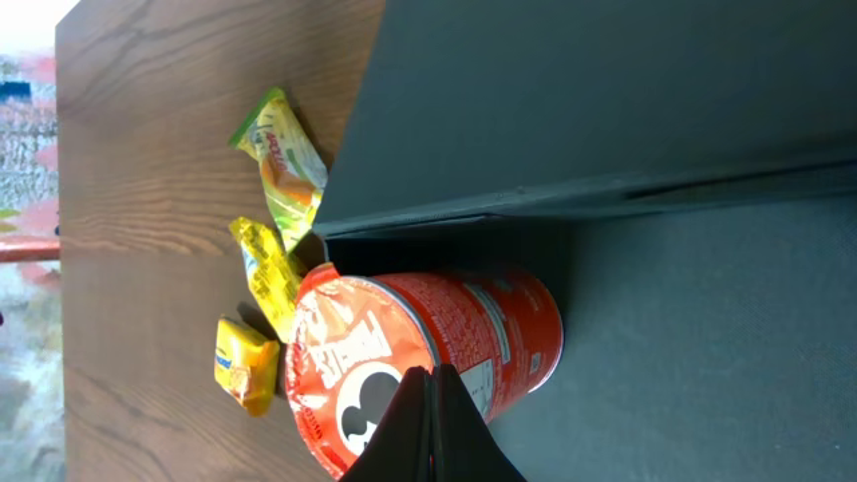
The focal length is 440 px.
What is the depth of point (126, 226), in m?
0.519
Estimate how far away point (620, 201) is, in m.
0.131
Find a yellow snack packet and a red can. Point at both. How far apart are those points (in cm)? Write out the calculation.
Yellow snack packet: at (245, 355), depth: about 32.0 cm
Red can: at (388, 323), depth: about 13.2 cm
Offset in the image plane: about 13.6 cm
Depth offset = 32.0 - 13.2 = 18.8 cm
Total distance = sqrt(offset in the image plane^2 + depth offset^2) = sqrt(13.6^2 + 18.8^2) = 23.2 cm
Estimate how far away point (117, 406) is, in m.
0.554
